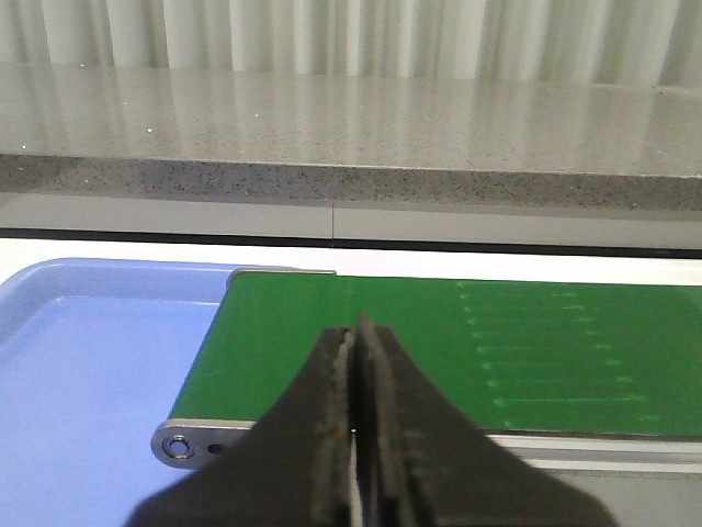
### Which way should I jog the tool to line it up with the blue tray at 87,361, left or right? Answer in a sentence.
Relative to the gripper, the blue tray at 87,361 is on the left.

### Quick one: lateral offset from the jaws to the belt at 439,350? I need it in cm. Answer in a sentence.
To be in line with the belt at 439,350, the fingertips should slide 5.5cm to the right.

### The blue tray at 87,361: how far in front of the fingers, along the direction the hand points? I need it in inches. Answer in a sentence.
For the fingertips to be even with the blue tray at 87,361, the arm must advance 9.8in.

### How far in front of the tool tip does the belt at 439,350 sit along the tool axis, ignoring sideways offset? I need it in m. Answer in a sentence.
The axial distance from the jaws to the belt at 439,350 is 0.179m.

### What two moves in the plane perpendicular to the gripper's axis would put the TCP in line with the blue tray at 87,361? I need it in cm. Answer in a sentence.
Aligning the claw with the blue tray at 87,361 in the gripper frame takes 19.0cm to the left and 15.0cm down.

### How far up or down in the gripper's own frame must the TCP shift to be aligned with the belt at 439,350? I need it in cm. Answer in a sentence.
For the arm to point straight at the belt at 439,350, its up/down shift in the end effector's frame is 10.1cm down.

